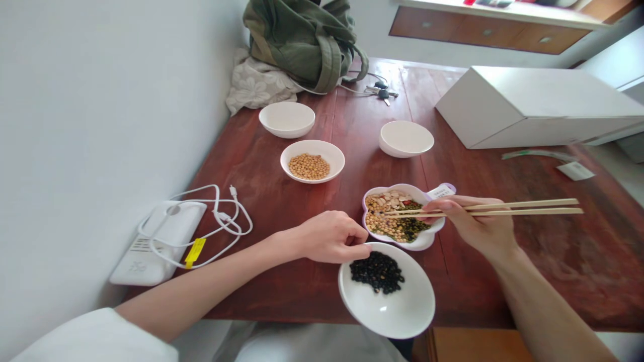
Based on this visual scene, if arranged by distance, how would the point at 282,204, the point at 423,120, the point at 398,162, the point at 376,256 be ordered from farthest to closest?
the point at 423,120
the point at 398,162
the point at 282,204
the point at 376,256

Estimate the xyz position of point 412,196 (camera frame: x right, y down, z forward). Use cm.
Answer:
(16.3, 4.7, 31.3)

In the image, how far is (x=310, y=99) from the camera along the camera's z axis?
457 mm

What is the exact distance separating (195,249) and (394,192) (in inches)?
13.82

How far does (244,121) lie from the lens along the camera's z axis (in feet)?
1.323

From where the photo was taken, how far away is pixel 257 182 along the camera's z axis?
1.052ft

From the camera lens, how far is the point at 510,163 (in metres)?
0.409

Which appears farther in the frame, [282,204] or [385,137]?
[385,137]

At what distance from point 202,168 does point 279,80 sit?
0.336 m

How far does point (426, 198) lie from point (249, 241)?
32.8 cm

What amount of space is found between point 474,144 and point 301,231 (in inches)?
18.83

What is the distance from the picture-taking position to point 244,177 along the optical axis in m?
0.325

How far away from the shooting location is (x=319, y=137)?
0.397 meters

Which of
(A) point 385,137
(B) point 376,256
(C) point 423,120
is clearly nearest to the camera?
(B) point 376,256

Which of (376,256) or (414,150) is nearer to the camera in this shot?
(376,256)

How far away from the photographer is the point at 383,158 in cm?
37.7

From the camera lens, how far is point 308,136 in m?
0.389

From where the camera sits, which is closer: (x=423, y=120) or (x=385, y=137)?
(x=385, y=137)

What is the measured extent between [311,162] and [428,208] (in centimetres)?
23.5

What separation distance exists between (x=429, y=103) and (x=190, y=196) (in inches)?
28.10

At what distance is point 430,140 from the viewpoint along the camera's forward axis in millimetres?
344

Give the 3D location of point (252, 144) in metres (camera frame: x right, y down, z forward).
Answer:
(-0.180, -0.104, 0.367)

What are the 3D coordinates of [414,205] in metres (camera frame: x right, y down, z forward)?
(0.162, 0.070, 0.304)
